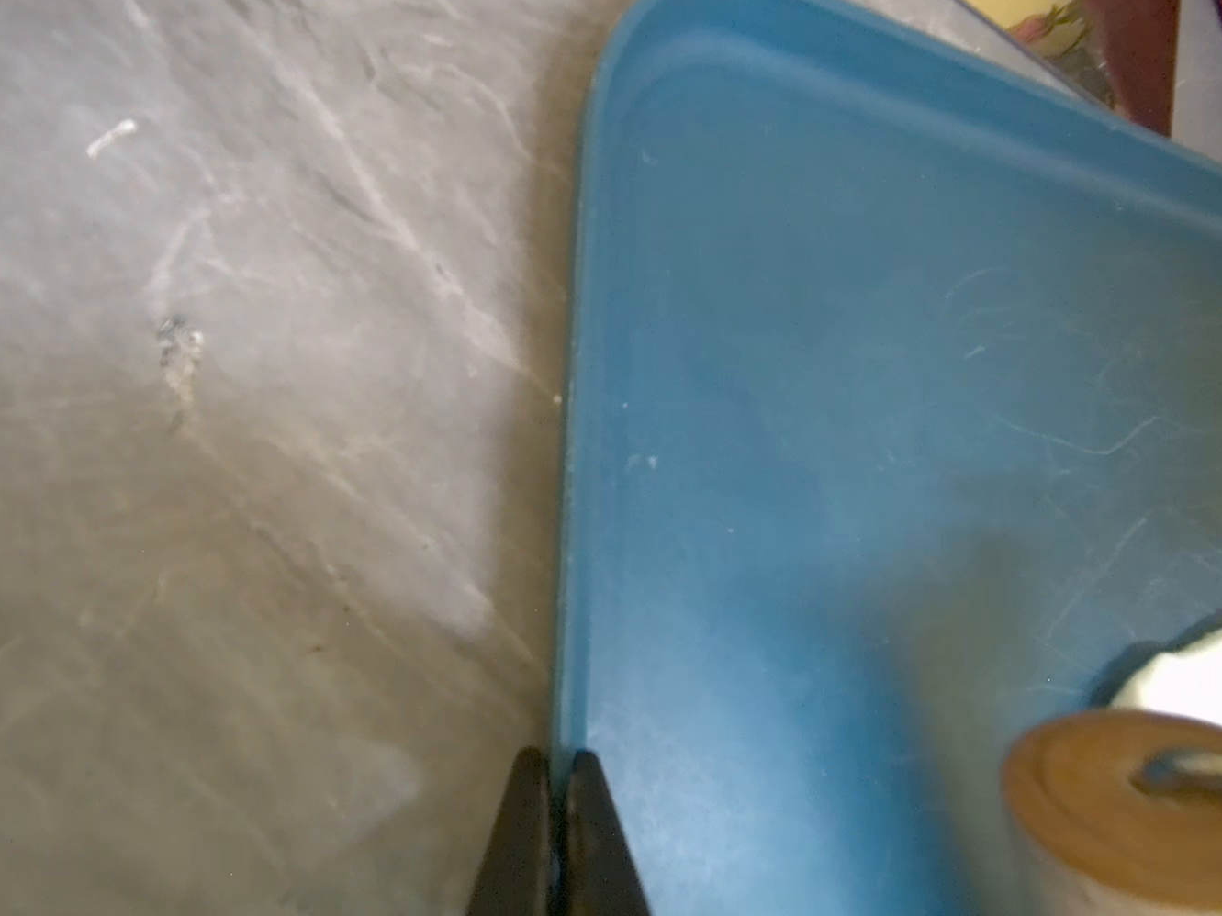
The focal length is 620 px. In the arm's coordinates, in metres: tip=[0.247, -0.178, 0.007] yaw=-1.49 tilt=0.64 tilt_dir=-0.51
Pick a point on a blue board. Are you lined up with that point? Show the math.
Blue board: pixel (899, 331)
Spot straight below the gripper: (543, 779)
Gap right in the picture ≈ 0.079 m
Gap up in the picture ≈ 0.072 m
Picture right, in the arm's axes = (cos(yaw), sin(yaw)) = (cos(-1.49), sin(-1.49)) = (0.081, -0.997)
Picture up, in the arm's axes = (-sin(yaw), cos(yaw)) = (0.997, 0.081)
Move = gap right × picture right + gap up × picture up = 0.079 × (0.081, -0.997) + 0.072 × (0.997, 0.081) = (0.078, -0.073) m
New position = tip + move = (0.247, -0.178) + (0.078, -0.073) = (0.325, -0.251) m
Length of the move = √(0.078² + (-0.073)²) = 0.107 m
Lined up (within 0.02 m)? 0.107 ≥ 0.02, so no
